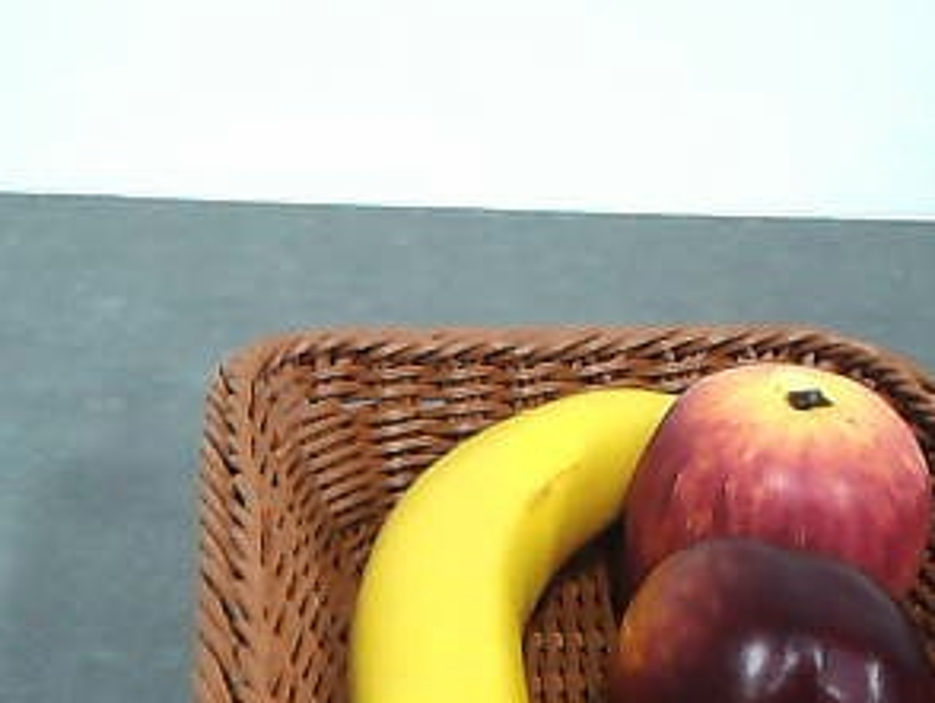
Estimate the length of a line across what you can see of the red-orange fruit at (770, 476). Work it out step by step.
Real span ~ 6.6 cm
Edge pixels: (639, 470), (931, 484)
Span in the image = sqrt((931 - 639)**2 + (484 - 470)**2) = 292 px
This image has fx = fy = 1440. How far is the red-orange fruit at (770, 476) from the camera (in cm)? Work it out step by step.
Distance from the camera = focal length * real span / span in the image = 1440 * 6.6 / 292 = 32.5 cm
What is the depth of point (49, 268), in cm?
63.4
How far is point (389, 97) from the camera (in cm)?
70.1
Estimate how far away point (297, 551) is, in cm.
34.4
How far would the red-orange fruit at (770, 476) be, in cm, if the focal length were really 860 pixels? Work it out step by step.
Distance from the camera = focal length * real span / span in the image = 860 * 6.6 / 292 = 19.4 cm
